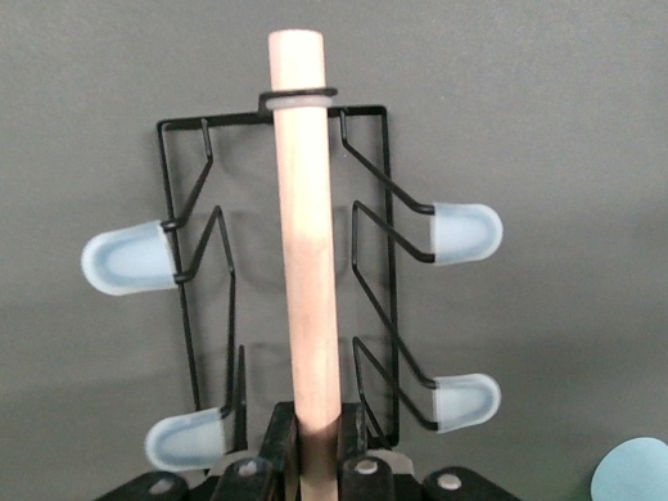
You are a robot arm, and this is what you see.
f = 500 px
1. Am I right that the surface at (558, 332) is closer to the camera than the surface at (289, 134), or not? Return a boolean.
false
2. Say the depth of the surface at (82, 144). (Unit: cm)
roughly 29.0 cm
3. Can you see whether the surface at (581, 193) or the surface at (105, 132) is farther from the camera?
the surface at (581, 193)
